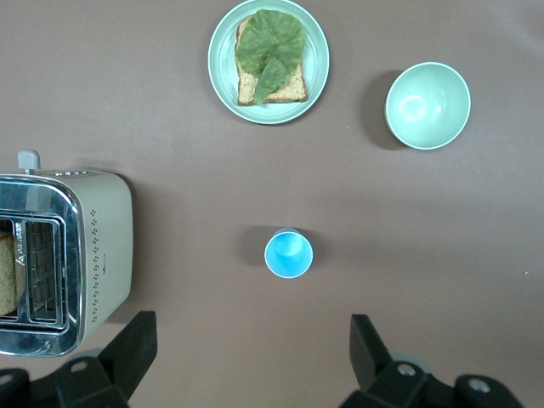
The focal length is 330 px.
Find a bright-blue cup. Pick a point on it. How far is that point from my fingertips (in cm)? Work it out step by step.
Where the fingertips would meet: at (254, 332), depth ≈ 16.4 cm
Bright-blue cup: at (287, 251), depth ≈ 59.4 cm
Ahead = object depth - fingertip depth = 59.4 - 16.4 = 43.0 cm
Right of the fingertips ≈ 3.4 cm
Down from the fingertips ≈ 1.6 cm
Straight-line distance = √(ahead² + right² + down²) = √(43.0² + 3.4² + 1.6²) = 43.2 cm
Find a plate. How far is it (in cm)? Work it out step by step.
Location: (316, 59)
Edges: (208, 62), (329, 62)
Size in the image = 329 - 208 = 121 px
Real size ≈ 20.1 cm
Distance = focal length · real size / size in the image = 330 · 20.1 / 121 = 54.8 cm
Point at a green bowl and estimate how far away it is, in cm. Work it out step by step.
Location: (427, 104)
Edges: (427, 62), (427, 149)
Size in the image = 149 - 62 = 87 px
Real size ≈ 13.7 cm
Distance = focal length · real size / size in the image = 330 · 13.7 / 87 = 52.0 cm
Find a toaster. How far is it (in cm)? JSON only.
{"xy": [66, 234], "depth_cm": 42.4}
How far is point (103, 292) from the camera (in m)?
0.496
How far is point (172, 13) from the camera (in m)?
0.549
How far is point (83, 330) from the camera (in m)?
0.452
